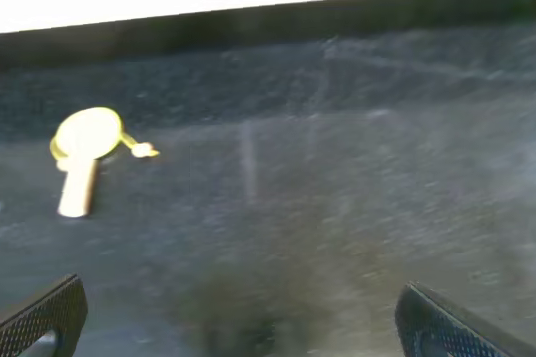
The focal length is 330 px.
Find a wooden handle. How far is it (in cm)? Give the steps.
Position in the image: (81, 166)
Opposite edges: (72, 216), (82, 159)
Span in pixels = sqrt((82 - 72)^2 + (216 - 159)^2) = 58 px
Actual span: about 4.6 cm
Distance = focal length * actual span / span in pixels = 330 * 4.6 / 58 = 26.2 cm
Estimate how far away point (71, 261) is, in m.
0.246
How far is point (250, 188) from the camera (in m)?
0.263
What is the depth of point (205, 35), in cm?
33.4
